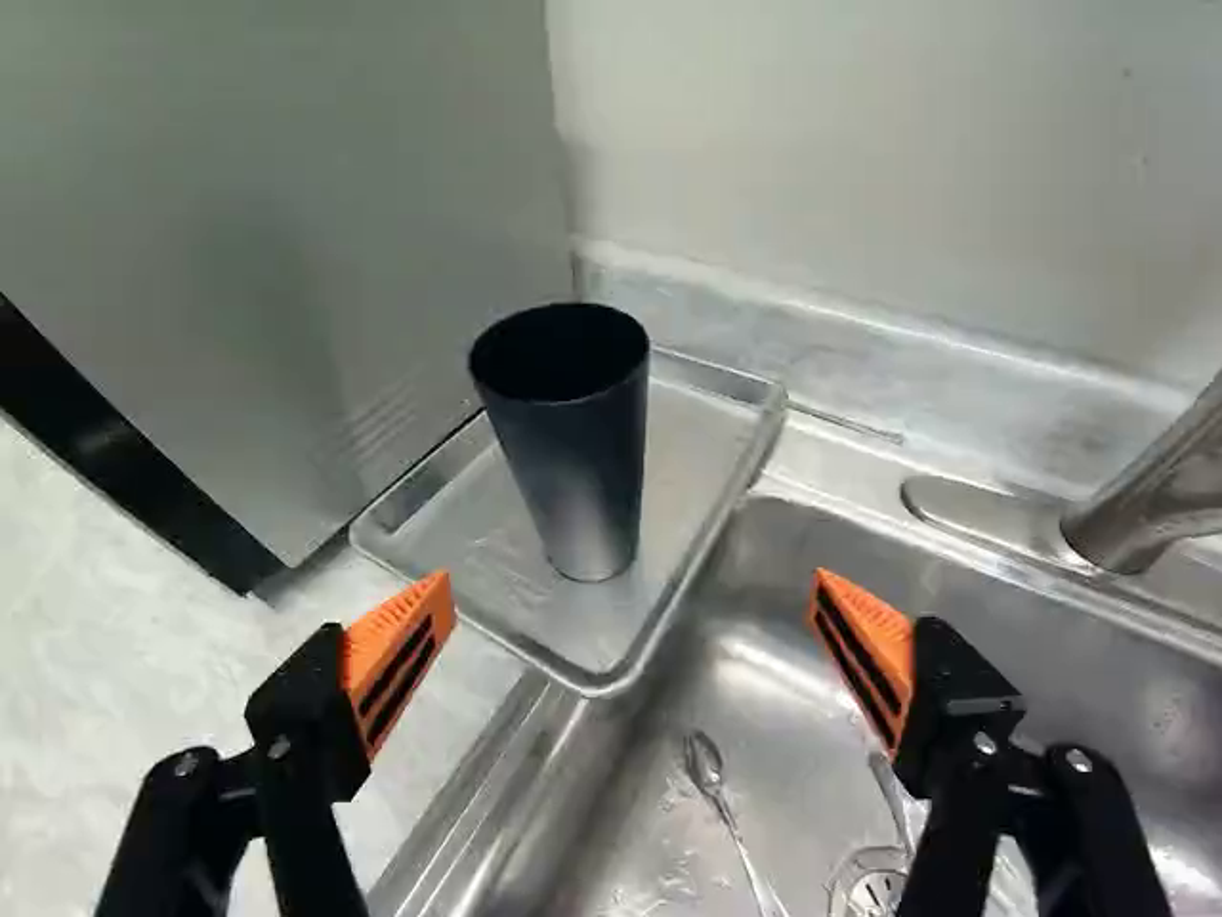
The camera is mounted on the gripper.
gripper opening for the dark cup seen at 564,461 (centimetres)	7.5
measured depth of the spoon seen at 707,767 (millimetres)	423
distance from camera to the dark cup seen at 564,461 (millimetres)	221
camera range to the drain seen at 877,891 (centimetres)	37.4
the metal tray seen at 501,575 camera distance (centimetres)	32.2
